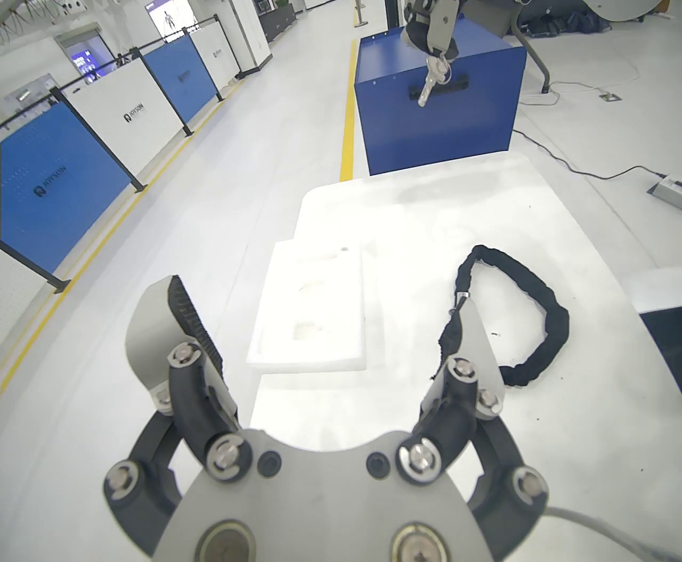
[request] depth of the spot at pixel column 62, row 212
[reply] 2.2 m
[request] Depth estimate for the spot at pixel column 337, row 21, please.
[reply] 5.2 m
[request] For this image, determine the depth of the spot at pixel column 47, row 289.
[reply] 2.0 m
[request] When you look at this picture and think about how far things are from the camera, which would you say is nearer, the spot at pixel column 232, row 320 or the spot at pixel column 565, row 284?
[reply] The spot at pixel column 565, row 284
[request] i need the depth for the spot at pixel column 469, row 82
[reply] 0.6 m
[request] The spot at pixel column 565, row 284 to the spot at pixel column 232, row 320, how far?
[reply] 1.3 m
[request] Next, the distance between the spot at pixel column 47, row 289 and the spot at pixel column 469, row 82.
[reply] 3.2 m
